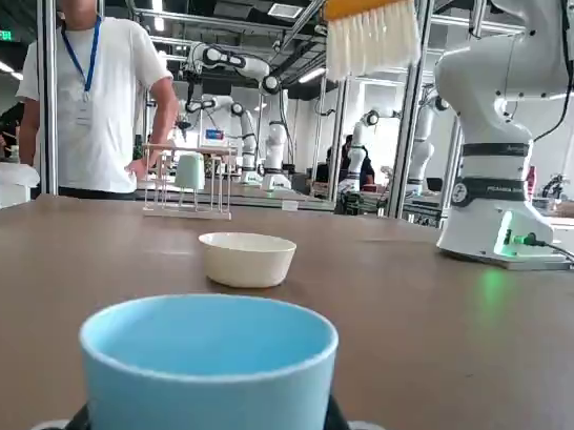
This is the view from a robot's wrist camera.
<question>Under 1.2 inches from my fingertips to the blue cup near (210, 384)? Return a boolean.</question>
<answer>False</answer>
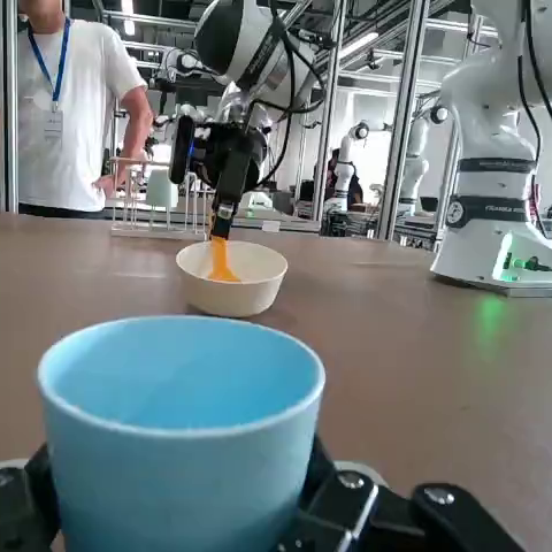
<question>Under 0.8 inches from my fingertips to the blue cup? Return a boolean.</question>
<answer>True</answer>
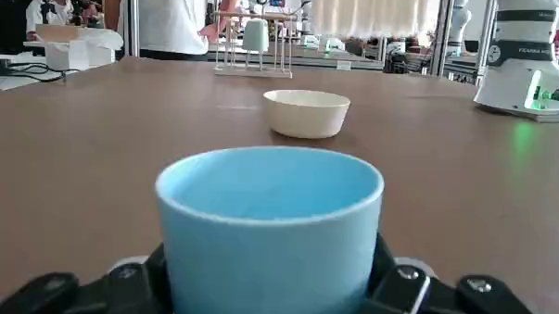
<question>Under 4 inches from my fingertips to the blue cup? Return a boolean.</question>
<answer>True</answer>
